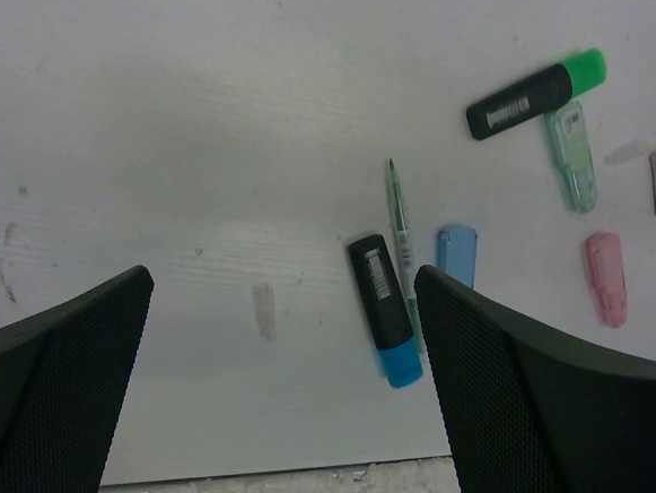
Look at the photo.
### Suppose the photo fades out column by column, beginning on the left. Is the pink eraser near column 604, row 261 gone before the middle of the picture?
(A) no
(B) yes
(A) no

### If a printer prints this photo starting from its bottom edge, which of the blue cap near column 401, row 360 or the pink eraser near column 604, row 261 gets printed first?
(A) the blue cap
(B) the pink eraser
(A) the blue cap

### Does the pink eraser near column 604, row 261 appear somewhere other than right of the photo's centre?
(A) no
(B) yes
(A) no

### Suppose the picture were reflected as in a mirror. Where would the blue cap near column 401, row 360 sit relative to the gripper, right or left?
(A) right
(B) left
(B) left

